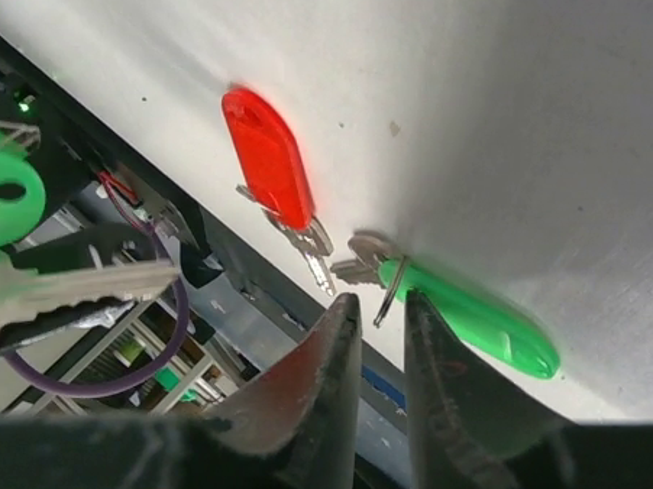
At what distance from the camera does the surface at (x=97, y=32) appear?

0.191 m.

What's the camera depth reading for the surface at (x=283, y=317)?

0.339 m.

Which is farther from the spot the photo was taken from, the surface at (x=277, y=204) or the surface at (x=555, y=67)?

The surface at (x=277, y=204).

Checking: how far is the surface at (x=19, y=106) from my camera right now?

0.341 m.

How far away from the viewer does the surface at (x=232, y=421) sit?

0.073 m.

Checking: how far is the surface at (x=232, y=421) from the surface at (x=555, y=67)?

0.056 m.

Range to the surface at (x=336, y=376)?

0.093 m.

